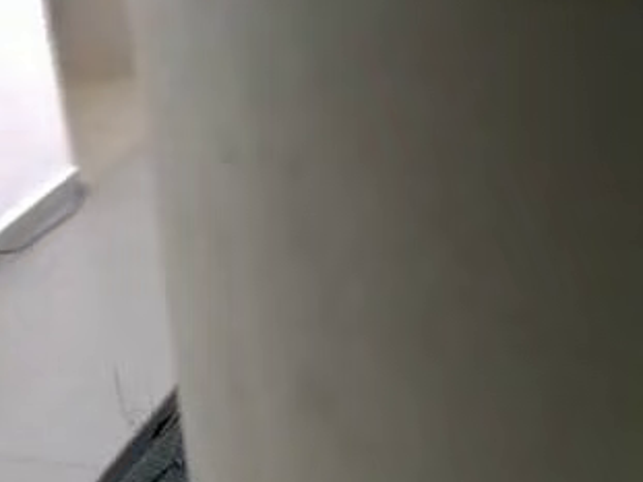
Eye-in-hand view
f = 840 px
How far into the scene is the spot at (333, 13), counting from the camera? Roughly is fine.
5 centimeters.
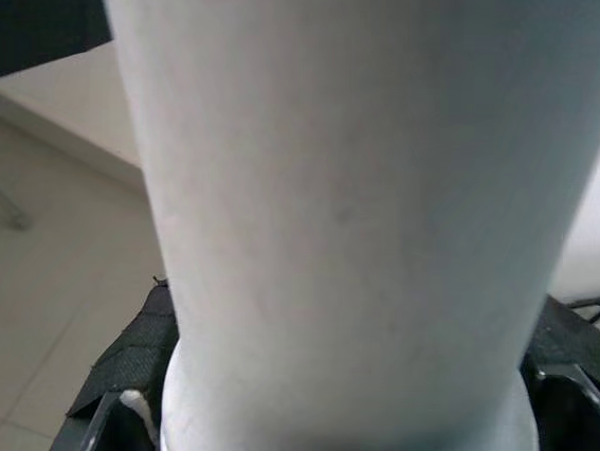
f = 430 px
How far into the scene is the spot at (412, 77), counting from the camera? Roughly is fine.
5 centimeters.
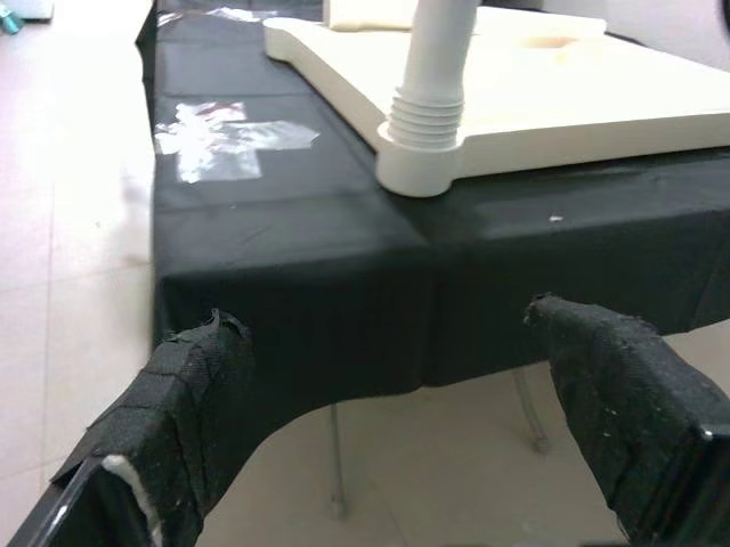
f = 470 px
How far into the scene is the spot at (40, 359), counting from the camera? Roughly is fine.
104 centimeters.
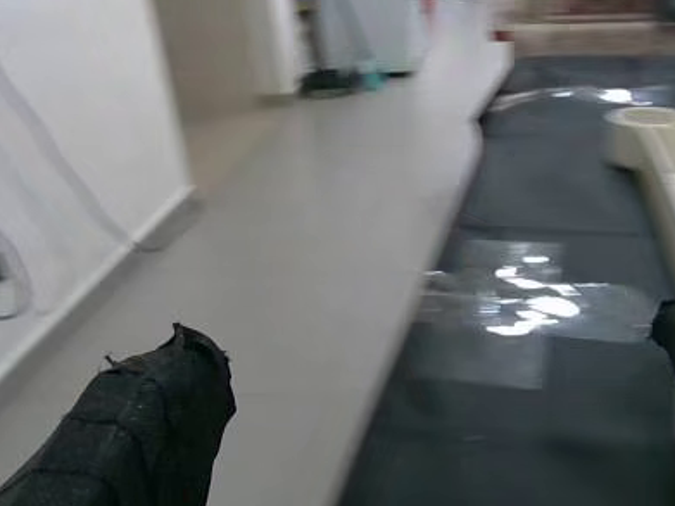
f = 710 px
How far into the scene is the spot at (33, 482), counting from the camera? Roughly is fine.
7 centimeters.
